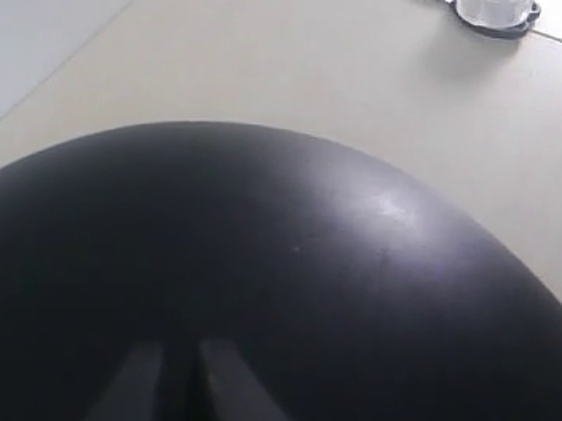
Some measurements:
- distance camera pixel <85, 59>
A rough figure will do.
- About 71 cm.
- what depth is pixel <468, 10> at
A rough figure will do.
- It's roughly 72 cm from the lens.
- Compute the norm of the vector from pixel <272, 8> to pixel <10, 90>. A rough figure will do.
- Around 26 cm.
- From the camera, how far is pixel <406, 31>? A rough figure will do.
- It's about 73 cm away.
